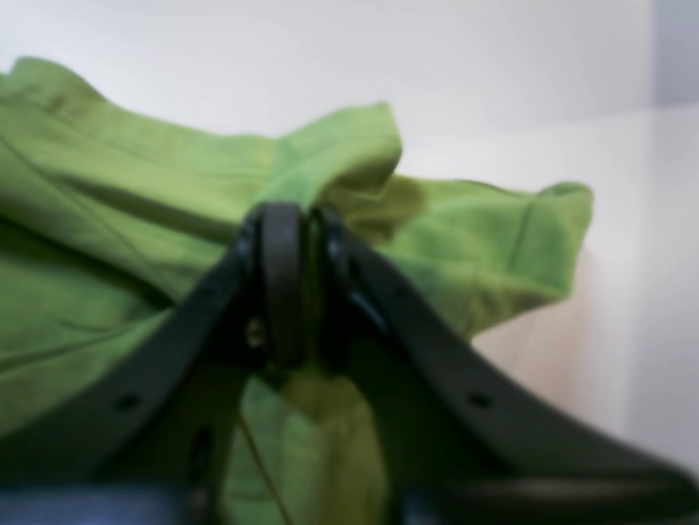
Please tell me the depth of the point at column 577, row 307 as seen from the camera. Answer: 16.3 cm.
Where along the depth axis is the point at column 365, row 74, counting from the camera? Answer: 16.6 cm.
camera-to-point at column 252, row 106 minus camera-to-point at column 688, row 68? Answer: -4.9 cm.
